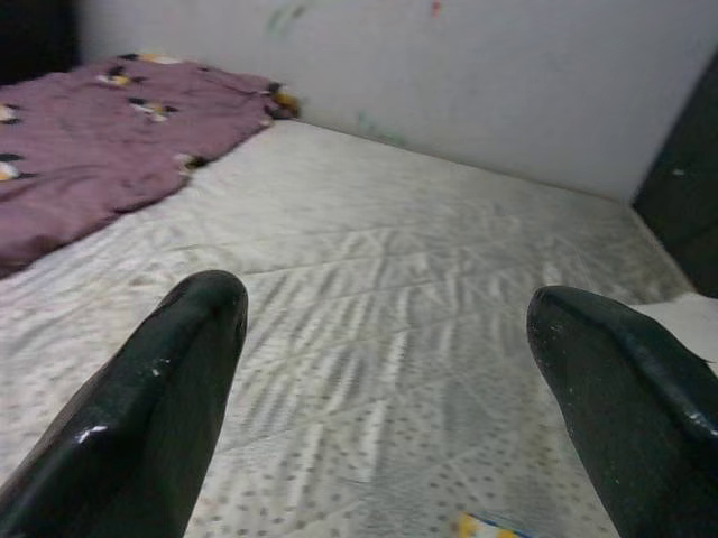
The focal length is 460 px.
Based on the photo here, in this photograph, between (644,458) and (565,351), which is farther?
(565,351)

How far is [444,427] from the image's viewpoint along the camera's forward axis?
53.8 centimetres

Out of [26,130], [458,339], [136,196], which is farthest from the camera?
[26,130]

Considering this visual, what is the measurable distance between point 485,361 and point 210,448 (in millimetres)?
611

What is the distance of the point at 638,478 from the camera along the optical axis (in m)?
0.07

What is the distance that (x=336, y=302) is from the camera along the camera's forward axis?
698 millimetres

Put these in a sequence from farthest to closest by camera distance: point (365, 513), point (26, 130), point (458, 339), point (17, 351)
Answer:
point (26, 130) > point (458, 339) > point (17, 351) > point (365, 513)

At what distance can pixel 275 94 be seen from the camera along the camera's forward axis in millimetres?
1367

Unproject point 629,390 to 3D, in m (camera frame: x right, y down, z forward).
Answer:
(0.041, 0.019, 0.069)

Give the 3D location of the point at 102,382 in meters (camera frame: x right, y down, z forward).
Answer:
(-0.035, 0.016, 0.063)

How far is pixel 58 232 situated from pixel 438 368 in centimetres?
59.8

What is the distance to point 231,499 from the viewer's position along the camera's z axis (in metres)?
0.42

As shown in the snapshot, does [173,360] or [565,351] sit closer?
[173,360]

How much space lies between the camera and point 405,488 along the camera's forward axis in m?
0.46

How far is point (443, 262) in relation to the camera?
86.2cm

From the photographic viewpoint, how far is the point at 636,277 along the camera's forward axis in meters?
0.95

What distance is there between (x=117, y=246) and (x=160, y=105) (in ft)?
2.13

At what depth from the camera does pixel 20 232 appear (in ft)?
2.18

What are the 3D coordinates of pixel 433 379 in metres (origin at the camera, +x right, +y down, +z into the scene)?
(0.094, 0.148, 0.601)

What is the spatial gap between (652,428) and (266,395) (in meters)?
0.50

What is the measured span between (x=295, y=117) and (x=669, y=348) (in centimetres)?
147.2

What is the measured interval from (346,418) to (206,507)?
0.557ft

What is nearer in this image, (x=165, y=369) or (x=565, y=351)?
(x=165, y=369)
